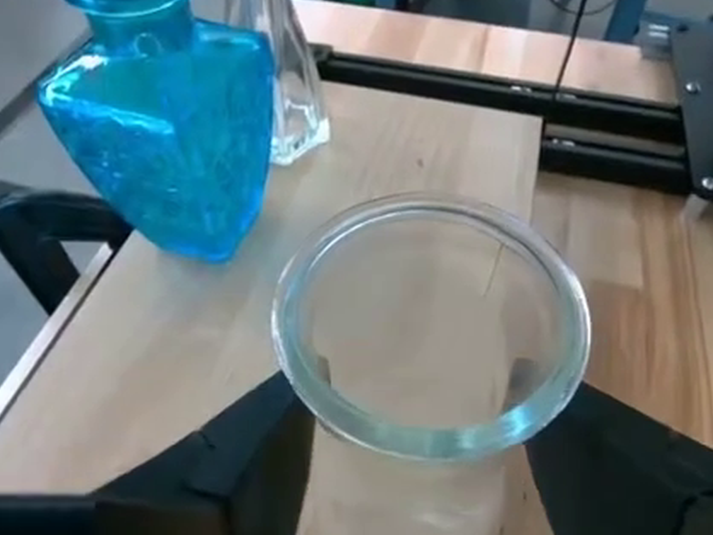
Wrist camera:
**How far do I need to slide sideways to line up with the shelf board near (389,169)?**
Left 0.4 centimetres.

**What is the distance between the camera and the shelf board near (389,169)?
A) 80.9 centimetres
B) 28.7 centimetres
C) 48.2 centimetres
D) 135.7 centimetres**
B

